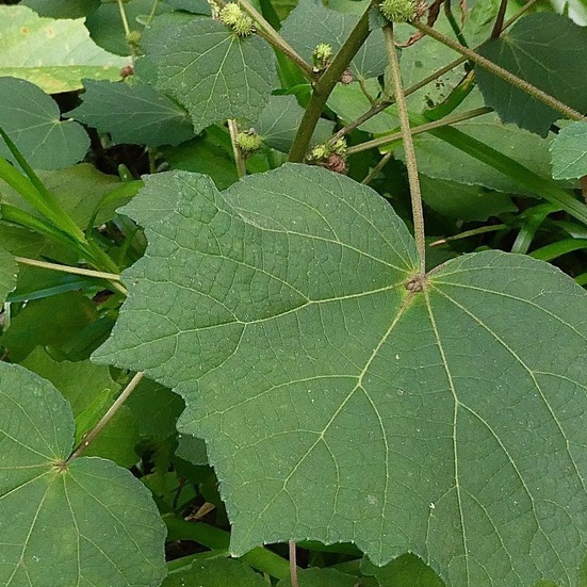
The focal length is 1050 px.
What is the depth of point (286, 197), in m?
0.15
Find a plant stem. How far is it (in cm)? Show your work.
Location: (407, 144)
Endpoints: (388, 23), (426, 268)
Size in the image = √((426 - 388)² + (268 - 23)²) = 248 px
Real size ≈ 3.7 cm
Distance = focal length · real size / size in the image = 1050 · 3.7 / 248 = 15.7 cm
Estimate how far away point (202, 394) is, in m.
0.14
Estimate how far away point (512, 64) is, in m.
0.19
